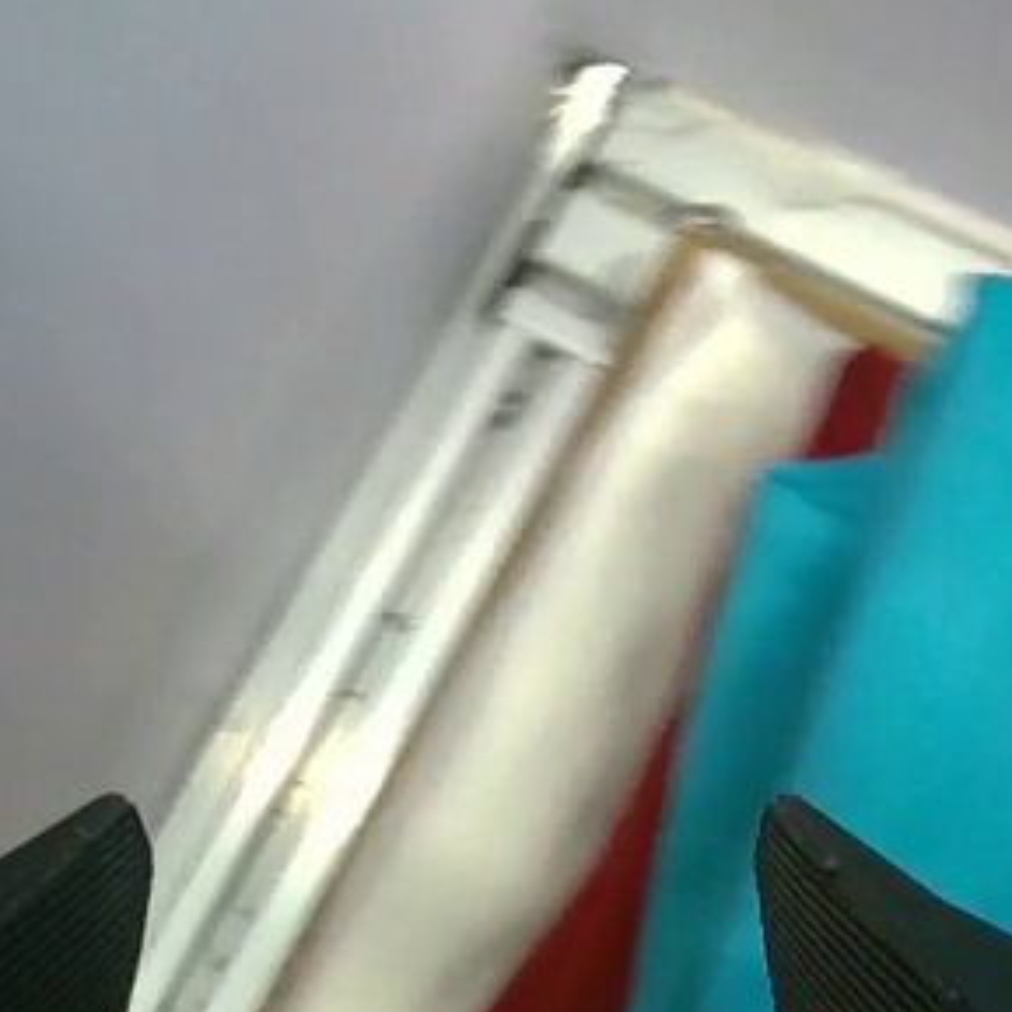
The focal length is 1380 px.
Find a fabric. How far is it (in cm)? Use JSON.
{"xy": [498, 814], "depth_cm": 26.5}
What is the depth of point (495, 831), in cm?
26.5
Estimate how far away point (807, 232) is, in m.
0.32
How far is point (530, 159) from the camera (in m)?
0.34
